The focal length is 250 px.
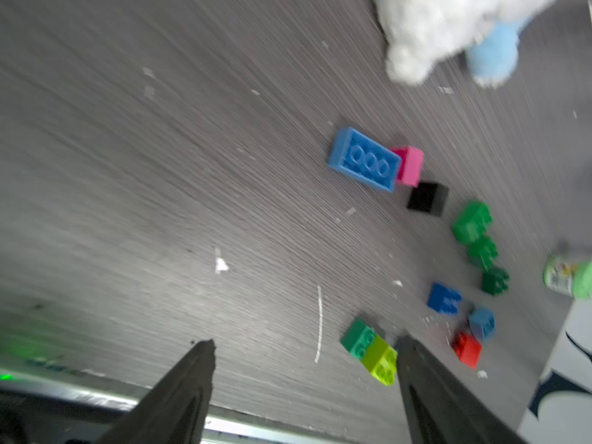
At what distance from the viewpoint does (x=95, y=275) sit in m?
0.165

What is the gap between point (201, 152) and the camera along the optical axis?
0.178 metres

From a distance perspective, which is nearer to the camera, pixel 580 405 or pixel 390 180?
pixel 390 180

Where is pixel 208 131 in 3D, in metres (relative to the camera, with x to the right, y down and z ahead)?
(-0.061, -0.060, 0.177)

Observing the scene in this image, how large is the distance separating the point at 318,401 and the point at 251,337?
0.118 meters

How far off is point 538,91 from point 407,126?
275 mm

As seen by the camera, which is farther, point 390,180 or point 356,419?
point 356,419

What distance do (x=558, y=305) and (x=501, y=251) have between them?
0.323 meters

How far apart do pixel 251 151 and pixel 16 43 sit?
131 millimetres

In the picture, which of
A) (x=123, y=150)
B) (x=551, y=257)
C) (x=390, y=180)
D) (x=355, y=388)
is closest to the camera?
(x=123, y=150)

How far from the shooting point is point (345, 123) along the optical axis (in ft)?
0.732

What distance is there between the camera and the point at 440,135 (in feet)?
0.915

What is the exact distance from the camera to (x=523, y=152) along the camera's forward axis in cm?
36.3

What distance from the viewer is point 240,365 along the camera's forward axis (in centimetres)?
22.4

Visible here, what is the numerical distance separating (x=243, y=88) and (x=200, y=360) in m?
0.164

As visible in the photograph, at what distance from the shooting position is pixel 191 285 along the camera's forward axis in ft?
0.632

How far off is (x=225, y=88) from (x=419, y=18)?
0.148m

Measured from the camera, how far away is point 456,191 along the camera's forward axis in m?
0.310

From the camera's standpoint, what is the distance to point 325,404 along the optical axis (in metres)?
0.279

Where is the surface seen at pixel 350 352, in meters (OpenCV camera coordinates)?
(0.056, 0.123, 0.255)

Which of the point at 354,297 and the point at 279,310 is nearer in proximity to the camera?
the point at 279,310

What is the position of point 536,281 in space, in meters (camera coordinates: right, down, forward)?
(0.462, 0.107, 0.468)

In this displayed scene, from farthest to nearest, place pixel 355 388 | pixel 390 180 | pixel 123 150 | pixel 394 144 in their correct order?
1. pixel 355 388
2. pixel 394 144
3. pixel 390 180
4. pixel 123 150
